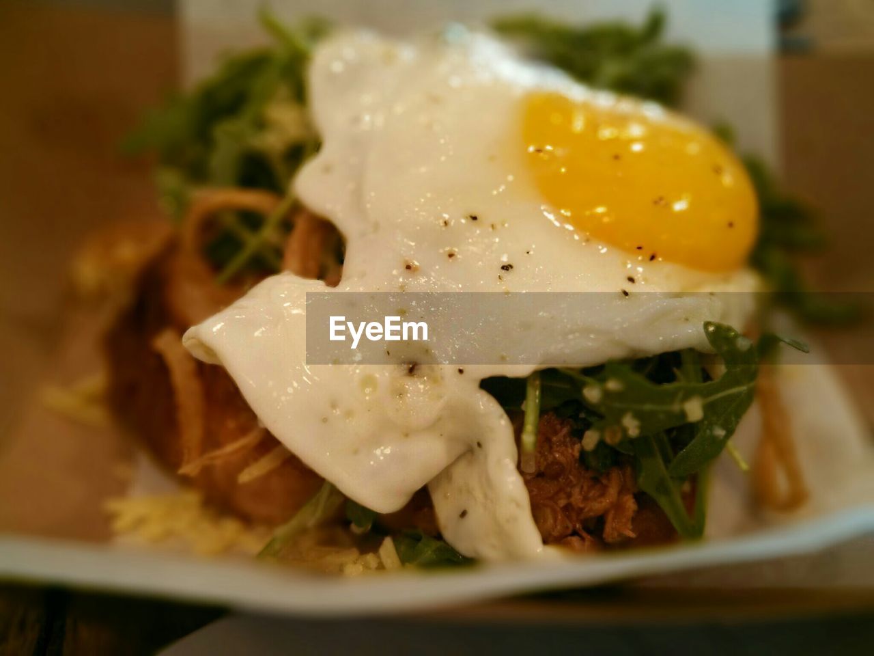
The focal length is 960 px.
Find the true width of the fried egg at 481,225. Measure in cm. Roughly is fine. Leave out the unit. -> 10
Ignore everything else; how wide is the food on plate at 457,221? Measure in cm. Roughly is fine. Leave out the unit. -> 15
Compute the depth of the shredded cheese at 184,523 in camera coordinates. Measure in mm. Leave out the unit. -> 227
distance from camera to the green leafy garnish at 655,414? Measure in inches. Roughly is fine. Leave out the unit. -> 7
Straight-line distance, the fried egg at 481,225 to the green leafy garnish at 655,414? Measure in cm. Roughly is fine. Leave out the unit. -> 5
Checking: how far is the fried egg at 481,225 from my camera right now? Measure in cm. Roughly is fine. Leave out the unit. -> 20
